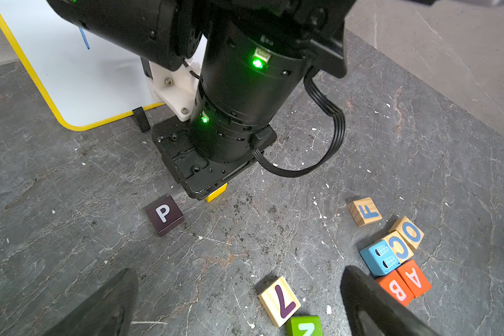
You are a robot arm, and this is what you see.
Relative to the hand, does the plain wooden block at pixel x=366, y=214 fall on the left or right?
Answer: right
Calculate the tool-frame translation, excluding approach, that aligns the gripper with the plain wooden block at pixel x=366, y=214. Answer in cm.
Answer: right by 16.5 / down by 9.0
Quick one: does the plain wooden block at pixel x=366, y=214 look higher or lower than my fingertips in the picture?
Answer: higher
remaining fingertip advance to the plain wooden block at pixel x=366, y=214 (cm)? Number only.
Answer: 15.3
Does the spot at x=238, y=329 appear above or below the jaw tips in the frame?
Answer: below
